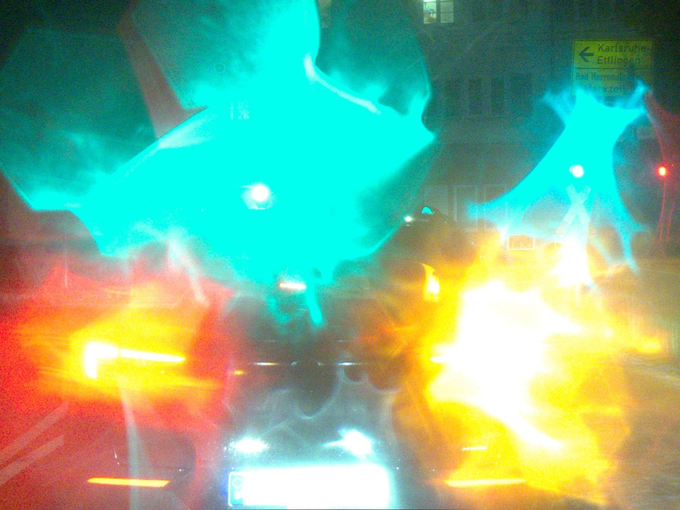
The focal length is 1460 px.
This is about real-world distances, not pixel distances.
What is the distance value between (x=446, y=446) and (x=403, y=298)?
1.65 feet

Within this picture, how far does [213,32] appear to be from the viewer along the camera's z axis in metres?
50.4

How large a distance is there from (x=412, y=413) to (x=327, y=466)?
0.34 meters

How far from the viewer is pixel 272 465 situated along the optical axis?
4.84 m

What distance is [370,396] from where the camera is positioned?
4822 mm

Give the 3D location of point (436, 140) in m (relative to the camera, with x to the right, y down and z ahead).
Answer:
(3.24, -3.84, 48.97)

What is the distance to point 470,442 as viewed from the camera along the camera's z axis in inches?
191

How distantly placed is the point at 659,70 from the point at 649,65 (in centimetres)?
21

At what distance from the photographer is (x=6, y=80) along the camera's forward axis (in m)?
69.1

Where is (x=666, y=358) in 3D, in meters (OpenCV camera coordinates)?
(3.45, 1.09, 15.39)

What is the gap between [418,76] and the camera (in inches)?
1929

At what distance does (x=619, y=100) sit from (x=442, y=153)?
2270 cm

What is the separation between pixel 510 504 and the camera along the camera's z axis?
4867mm

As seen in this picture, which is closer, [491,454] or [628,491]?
[491,454]

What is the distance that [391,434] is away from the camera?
482cm

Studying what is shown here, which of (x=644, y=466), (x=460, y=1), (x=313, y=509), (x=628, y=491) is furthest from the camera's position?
(x=460, y=1)

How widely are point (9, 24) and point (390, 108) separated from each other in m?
27.6

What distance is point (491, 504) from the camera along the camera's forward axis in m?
4.84

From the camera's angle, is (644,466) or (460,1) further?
(460,1)

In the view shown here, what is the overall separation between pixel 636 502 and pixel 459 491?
3085 millimetres

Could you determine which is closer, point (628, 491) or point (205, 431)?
point (205, 431)

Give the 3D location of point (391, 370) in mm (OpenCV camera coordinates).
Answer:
(173, 387, 4916)

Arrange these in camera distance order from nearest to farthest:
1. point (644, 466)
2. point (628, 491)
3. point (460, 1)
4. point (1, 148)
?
point (628, 491) → point (644, 466) → point (460, 1) → point (1, 148)
